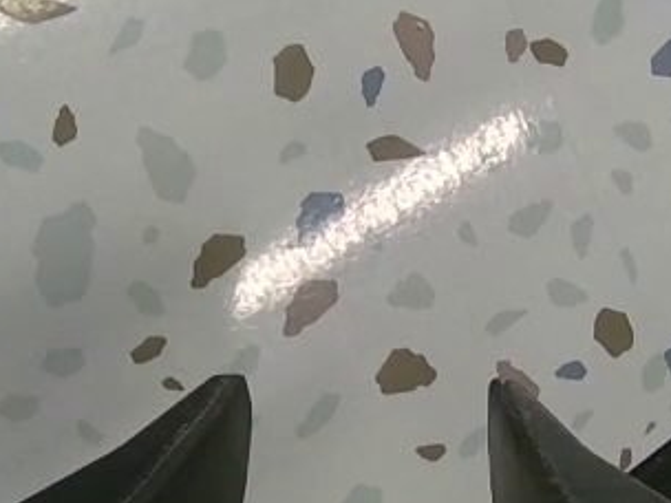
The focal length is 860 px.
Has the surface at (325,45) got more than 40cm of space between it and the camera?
no
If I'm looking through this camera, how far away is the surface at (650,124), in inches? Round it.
11in
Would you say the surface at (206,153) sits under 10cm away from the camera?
no
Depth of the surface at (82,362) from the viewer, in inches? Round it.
10in
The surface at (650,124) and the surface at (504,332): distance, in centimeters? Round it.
9cm
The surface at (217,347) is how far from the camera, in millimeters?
252mm
